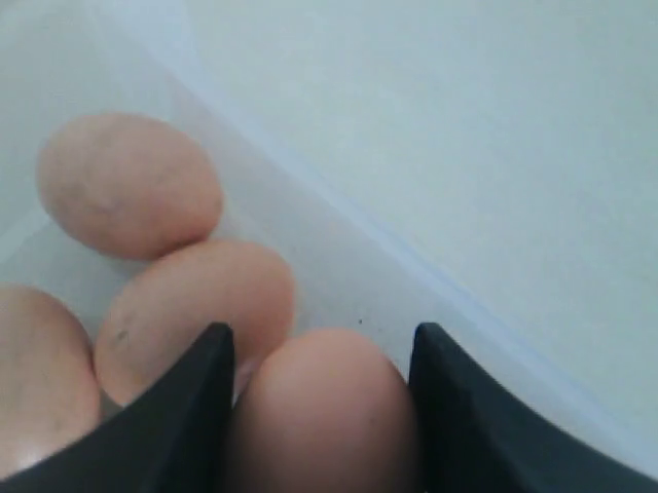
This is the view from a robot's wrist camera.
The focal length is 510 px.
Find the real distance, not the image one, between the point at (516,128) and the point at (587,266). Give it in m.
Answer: 0.062 m.
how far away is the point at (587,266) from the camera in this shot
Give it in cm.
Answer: 19.2 cm.
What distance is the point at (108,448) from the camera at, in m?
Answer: 0.069 m.
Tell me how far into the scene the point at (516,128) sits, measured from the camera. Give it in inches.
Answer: 8.4 in.
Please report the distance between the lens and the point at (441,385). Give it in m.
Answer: 0.095 m.
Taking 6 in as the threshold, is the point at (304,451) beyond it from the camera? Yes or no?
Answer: No.
